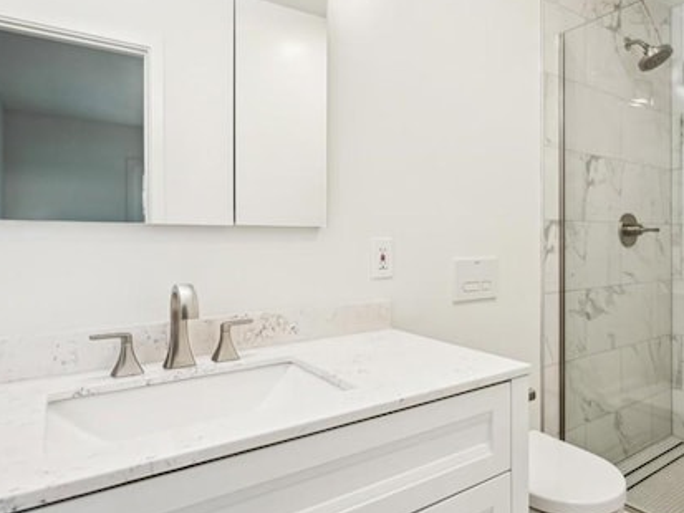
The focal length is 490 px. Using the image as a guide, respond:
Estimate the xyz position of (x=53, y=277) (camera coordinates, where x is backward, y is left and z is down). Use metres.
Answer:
(-1.09, 0.57, 0.04)

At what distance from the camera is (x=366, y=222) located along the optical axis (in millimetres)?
1440

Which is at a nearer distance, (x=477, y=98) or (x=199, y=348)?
(x=199, y=348)

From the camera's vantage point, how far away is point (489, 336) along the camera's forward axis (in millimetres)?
1699

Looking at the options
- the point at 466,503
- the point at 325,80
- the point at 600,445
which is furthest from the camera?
the point at 600,445

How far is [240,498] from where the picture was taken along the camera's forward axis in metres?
0.70

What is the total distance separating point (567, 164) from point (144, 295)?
62.1 inches

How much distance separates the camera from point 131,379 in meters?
1.03

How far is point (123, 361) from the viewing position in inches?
41.7

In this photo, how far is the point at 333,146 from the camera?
1380 mm

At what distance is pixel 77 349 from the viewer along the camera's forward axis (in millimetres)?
1093

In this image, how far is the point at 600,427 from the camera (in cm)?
191

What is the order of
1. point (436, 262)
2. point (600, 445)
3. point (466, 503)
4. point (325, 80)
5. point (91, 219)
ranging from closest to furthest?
point (466, 503)
point (91, 219)
point (325, 80)
point (436, 262)
point (600, 445)

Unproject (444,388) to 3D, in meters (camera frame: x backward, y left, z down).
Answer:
(-0.88, -0.19, 0.24)

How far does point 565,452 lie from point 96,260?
1420 mm

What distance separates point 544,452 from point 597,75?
4.80 ft

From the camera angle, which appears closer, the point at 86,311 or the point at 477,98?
the point at 86,311

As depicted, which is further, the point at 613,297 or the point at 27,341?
the point at 613,297

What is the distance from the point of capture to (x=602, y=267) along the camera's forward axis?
6.27 ft

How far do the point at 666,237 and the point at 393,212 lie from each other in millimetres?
1313

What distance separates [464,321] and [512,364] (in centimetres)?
64

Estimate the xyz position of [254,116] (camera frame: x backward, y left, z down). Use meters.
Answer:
(-1.26, 0.21, -0.35)

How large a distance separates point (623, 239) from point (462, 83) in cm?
98
